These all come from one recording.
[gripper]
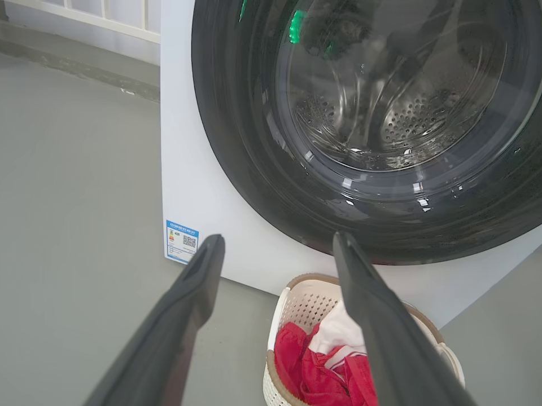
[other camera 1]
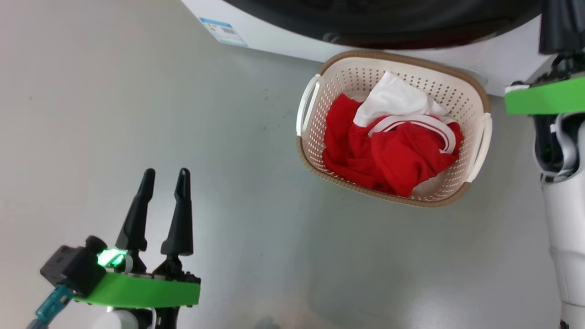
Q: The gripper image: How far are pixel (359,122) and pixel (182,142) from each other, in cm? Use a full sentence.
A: The distance separating pixel (359,122) and pixel (182,142) is roughly 26.3 cm.
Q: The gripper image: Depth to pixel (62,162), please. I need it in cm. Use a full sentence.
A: The distance between the camera and pixel (62,162) comes out to 70.1 cm.
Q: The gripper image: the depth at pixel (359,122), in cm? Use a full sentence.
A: Pixel (359,122) lies at roughly 38.3 cm from the camera.
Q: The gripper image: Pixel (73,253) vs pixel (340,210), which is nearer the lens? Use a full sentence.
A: Weighing pixel (73,253) against pixel (340,210) for camera distance, the nearer is pixel (340,210).
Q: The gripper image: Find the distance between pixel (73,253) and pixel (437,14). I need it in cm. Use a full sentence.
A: The Euclidean distance from pixel (73,253) to pixel (437,14) measures 69.7 cm.
